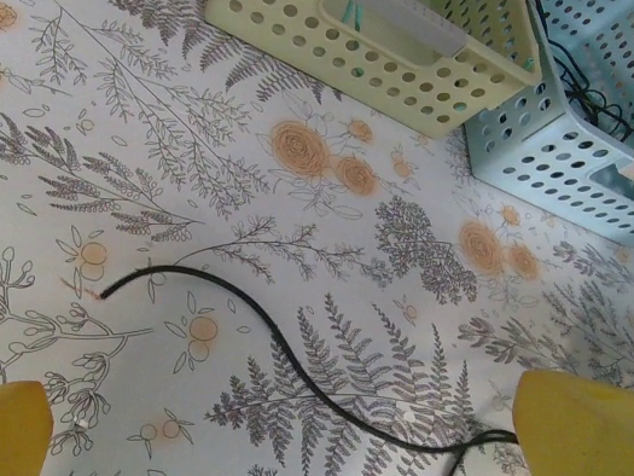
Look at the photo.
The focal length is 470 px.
fingertips to the light blue basket located at [531, 147] along approach axis (meters) ... 0.236
the yellow basket located at [438, 54] depth along approach from fingertips (meters) ... 0.224
jaw alignment to the yellow basket located at [438, 54] (meters; count left and up as positive) ... [-0.096, 0.043]
required lateral move for the light blue basket located at [531, 147] ... right
